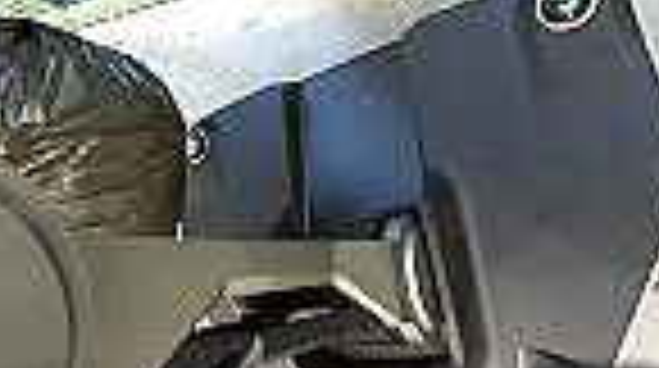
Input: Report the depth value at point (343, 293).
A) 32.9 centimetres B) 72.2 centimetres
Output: A
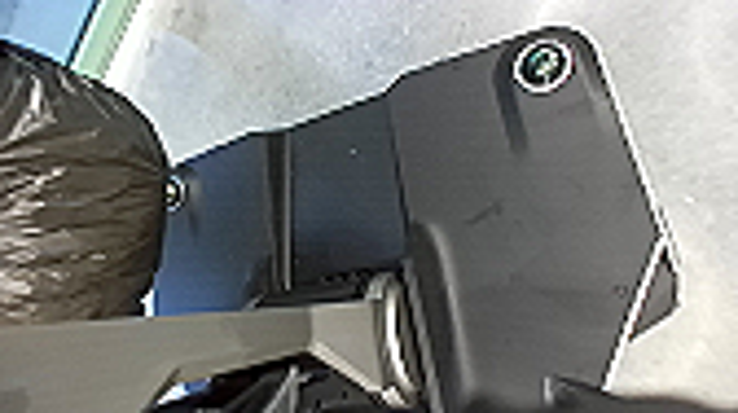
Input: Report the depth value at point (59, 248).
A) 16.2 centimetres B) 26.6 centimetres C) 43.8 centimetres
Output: B
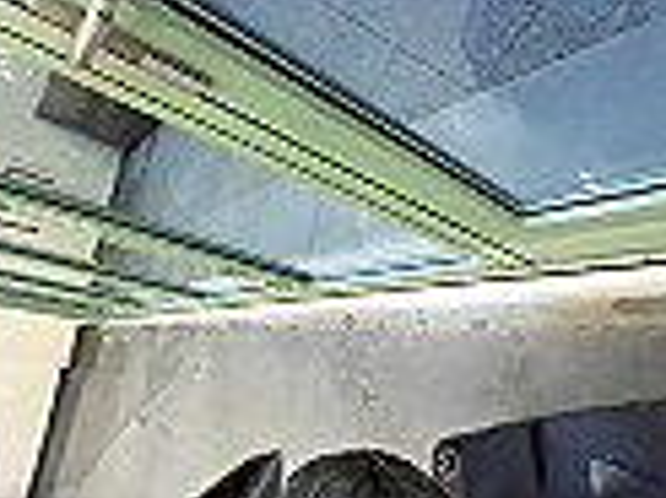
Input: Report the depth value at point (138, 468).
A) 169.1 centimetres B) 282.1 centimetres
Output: B
